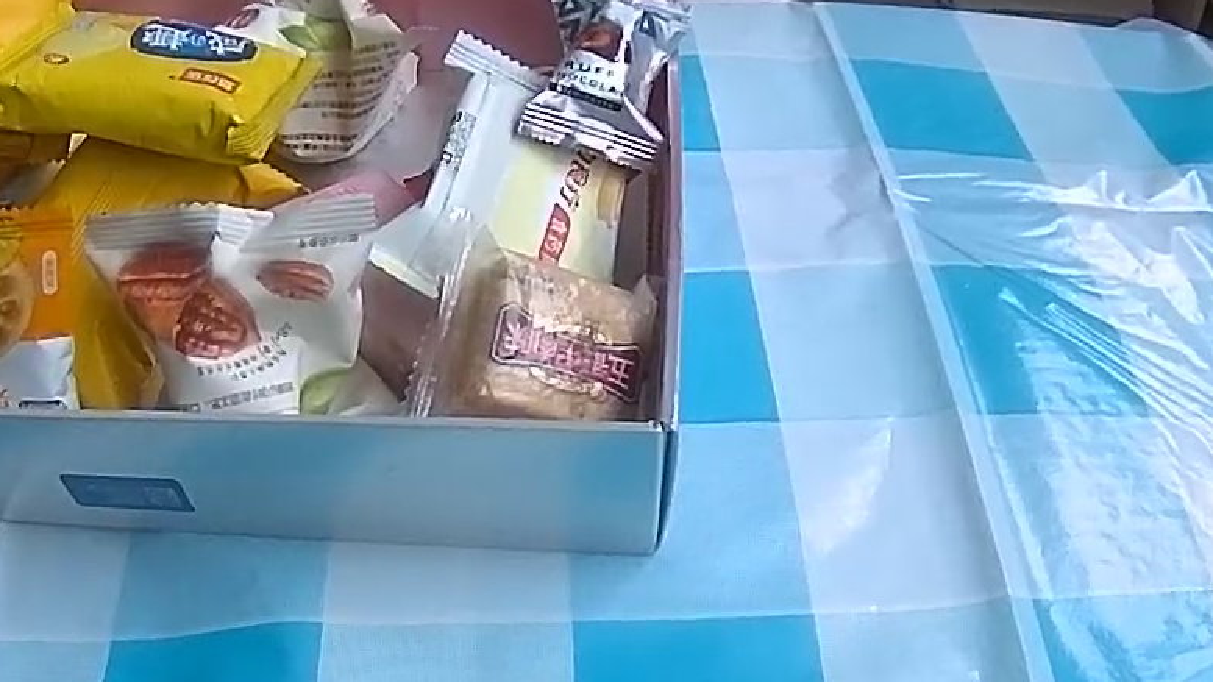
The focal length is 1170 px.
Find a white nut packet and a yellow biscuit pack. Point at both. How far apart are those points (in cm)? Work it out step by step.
White nut packet: at (241, 303), depth ≈ 24.7 cm
Yellow biscuit pack: at (197, 92), depth ≈ 26.8 cm
Gap across the image ≈ 6.0 cm
Depth gap = 26.8 − 24.7 = 2.1 cm
Distance = √(gap across the image² + depth gap²) = √(6.0² + 2.1²) = 6.4 cm
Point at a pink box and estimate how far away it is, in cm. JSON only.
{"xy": [136, 472], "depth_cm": 26.0}
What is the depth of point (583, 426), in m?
0.23
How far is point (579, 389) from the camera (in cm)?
25.0
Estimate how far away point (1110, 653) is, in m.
0.24
